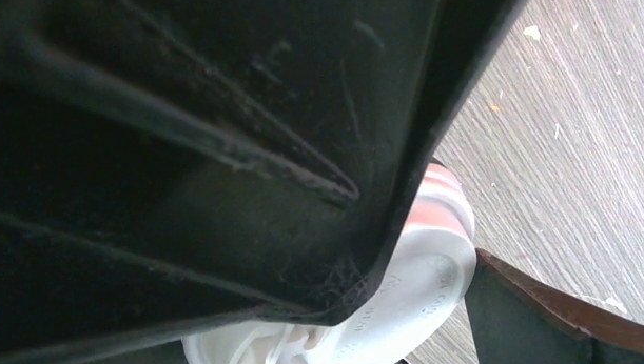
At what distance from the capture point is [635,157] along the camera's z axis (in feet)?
0.979

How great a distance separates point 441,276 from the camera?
0.123m

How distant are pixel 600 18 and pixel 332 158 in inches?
10.83

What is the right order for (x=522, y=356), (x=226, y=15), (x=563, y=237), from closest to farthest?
(x=226, y=15) → (x=522, y=356) → (x=563, y=237)

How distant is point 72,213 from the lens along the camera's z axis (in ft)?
0.142

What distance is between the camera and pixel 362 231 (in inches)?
2.86

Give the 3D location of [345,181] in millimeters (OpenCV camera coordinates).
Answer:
(3, 0, 62)

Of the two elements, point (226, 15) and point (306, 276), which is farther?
point (306, 276)

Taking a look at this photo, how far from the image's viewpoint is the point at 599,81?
27.5cm

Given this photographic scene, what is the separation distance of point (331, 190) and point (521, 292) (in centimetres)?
6.3

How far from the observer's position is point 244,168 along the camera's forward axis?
0.051 m

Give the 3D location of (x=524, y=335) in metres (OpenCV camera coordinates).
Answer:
(0.045, 0.034, 0.096)

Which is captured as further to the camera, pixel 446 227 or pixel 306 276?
pixel 446 227

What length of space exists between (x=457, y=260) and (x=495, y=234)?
7.76 inches

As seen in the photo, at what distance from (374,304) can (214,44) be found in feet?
0.296

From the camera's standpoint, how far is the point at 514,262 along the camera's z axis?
0.313m

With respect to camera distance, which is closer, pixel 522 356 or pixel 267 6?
pixel 267 6

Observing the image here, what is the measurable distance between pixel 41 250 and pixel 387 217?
0.157 feet

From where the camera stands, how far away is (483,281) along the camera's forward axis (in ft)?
0.411

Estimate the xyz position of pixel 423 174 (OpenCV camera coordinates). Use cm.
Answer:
(1.5, -0.1, 6.8)

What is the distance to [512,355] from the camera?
103 millimetres

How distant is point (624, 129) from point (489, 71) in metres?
0.110

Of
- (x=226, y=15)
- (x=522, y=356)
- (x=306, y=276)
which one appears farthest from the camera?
(x=522, y=356)
